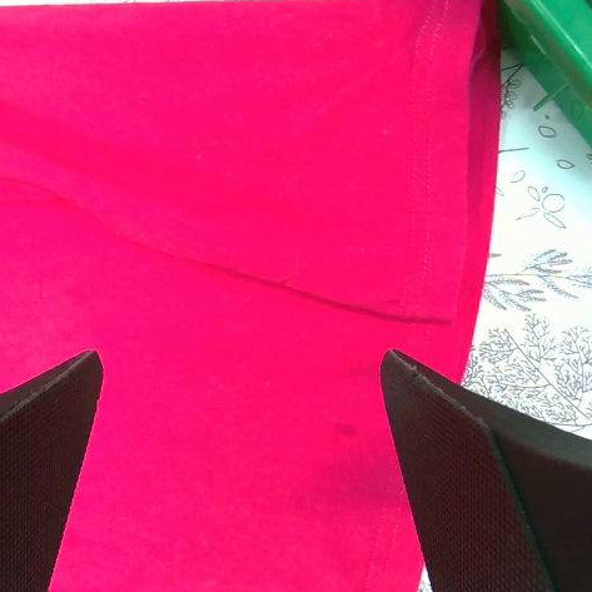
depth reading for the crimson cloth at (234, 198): 224 mm
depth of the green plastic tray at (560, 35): 143 mm
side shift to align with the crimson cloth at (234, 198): Left: 4 mm
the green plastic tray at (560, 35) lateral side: Right
